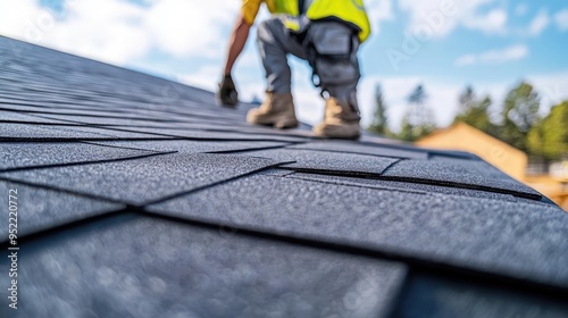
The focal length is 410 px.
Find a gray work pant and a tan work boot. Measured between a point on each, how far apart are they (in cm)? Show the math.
Gray work pant: pixel (324, 63), depth ≈ 185.1 cm
Tan work boot: pixel (275, 111), depth ≈ 215.5 cm
Difference across the image ≈ 29.6 cm
Depth difference = 215.5 - 185.1 = 30.4 cm
Straight-line distance = √(difference across the image² + depth difference²) = √(29.6² + 30.4²) = 42.4 cm
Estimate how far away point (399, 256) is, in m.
0.549
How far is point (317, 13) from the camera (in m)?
1.722
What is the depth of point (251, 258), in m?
0.552
